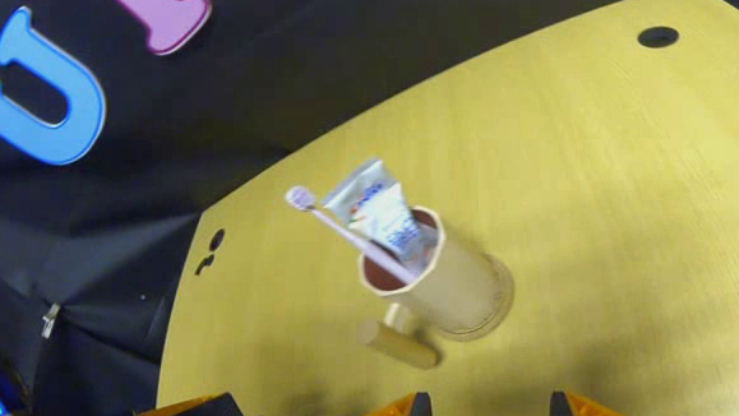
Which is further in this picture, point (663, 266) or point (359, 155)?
point (359, 155)

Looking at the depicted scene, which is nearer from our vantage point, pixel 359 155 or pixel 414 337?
pixel 414 337

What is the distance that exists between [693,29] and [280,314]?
706 mm

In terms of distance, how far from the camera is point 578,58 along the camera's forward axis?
1.481ft

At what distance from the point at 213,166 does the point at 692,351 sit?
79.6 centimetres

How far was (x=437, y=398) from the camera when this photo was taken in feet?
1.061

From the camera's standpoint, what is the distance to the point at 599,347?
25.5cm

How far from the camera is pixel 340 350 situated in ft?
1.430

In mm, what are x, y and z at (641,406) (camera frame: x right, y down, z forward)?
(179, 161, 207)

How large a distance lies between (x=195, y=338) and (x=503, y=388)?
605 mm

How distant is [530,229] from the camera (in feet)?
1.184

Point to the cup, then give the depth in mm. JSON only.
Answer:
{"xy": [451, 277], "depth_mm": 296}

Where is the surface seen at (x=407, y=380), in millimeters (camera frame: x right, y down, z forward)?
(28, 184, 355)

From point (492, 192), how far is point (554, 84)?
0.188 meters

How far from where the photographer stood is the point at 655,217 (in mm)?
279

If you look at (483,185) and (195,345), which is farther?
(195,345)

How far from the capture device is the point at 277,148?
746 millimetres

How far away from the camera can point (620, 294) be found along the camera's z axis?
0.266 metres
